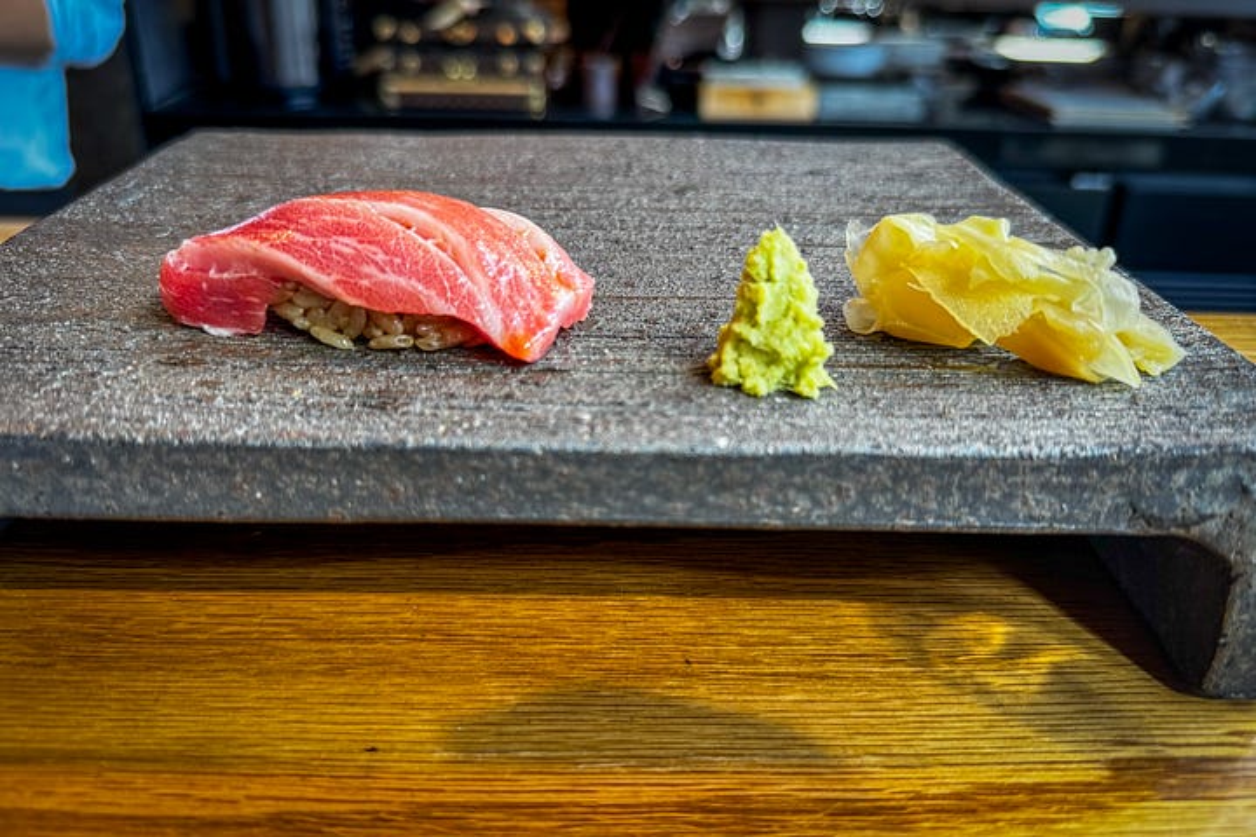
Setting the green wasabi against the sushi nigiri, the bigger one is the sushi nigiri.
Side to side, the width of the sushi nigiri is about 0.025 meters.
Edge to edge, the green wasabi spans 0.016 meters.
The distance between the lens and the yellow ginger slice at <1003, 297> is 0.257 meters.
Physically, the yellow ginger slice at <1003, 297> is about 0.056 meters in length.
